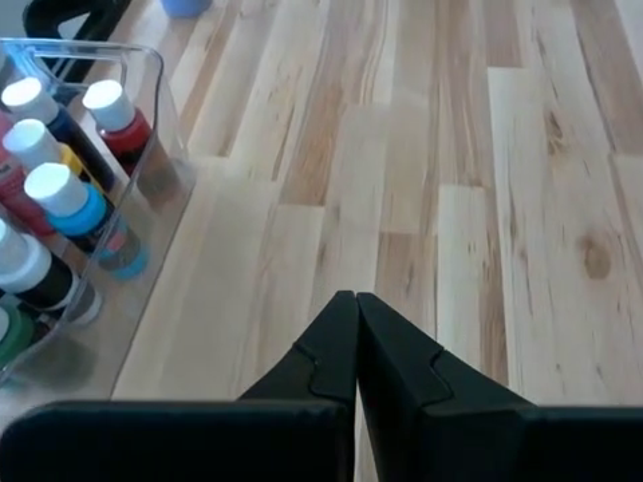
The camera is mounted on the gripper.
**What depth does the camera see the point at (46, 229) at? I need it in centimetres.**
I'd say 34.1 centimetres.

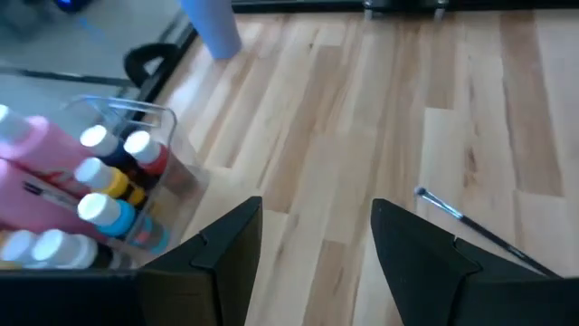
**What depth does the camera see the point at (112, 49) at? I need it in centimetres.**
I'd say 219.5 centimetres.

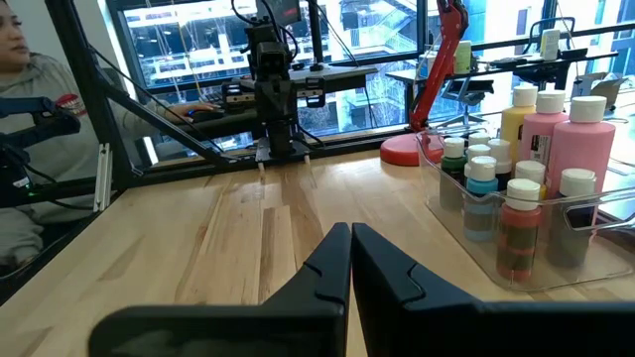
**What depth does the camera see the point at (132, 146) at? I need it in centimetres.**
I'd say 75.4 centimetres.

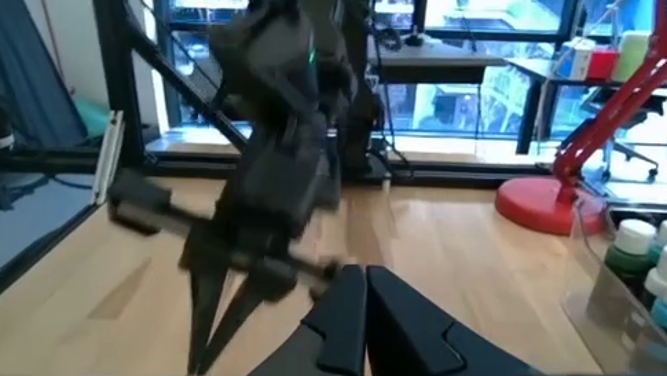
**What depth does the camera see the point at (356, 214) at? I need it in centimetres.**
I'd say 63.3 centimetres.

